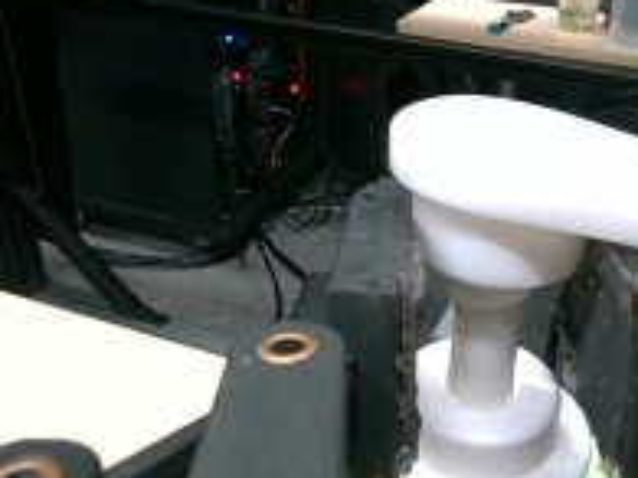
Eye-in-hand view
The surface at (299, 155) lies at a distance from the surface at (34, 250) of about 2.6 ft.
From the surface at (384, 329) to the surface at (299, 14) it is 7.0 ft.
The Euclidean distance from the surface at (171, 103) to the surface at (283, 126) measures 1.7 ft.
